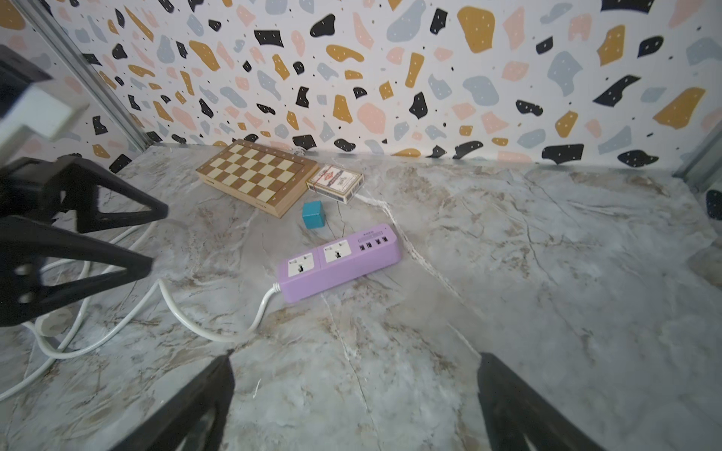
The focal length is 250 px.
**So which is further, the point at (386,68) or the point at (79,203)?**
the point at (386,68)

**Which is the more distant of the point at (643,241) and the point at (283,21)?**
the point at (283,21)

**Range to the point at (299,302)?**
approx. 13.1 inches

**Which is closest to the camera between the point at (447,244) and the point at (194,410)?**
the point at (194,410)

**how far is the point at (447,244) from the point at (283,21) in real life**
approx. 16.8 inches

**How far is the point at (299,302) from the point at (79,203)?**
approx. 9.5 inches

